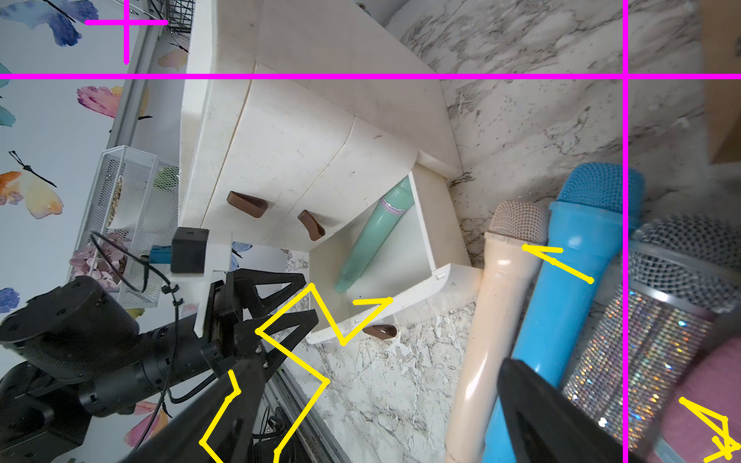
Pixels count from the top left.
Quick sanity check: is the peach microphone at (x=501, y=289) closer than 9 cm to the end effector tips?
No.

